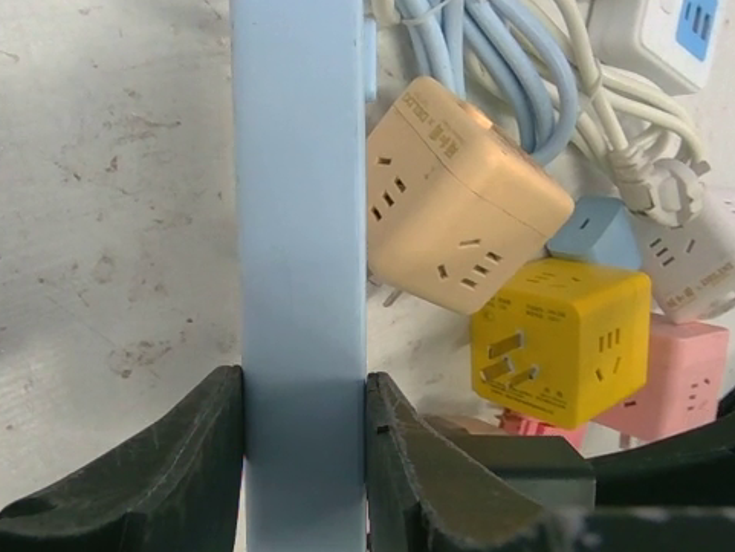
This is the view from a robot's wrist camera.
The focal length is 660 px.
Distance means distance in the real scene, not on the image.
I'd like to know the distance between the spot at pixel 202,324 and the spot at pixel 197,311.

approximately 0.6 centimetres

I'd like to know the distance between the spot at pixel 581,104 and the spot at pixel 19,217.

approximately 24.0 centimetres

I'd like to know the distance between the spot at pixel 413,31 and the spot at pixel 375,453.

approximately 20.1 centimetres

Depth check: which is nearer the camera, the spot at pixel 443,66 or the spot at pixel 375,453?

the spot at pixel 375,453

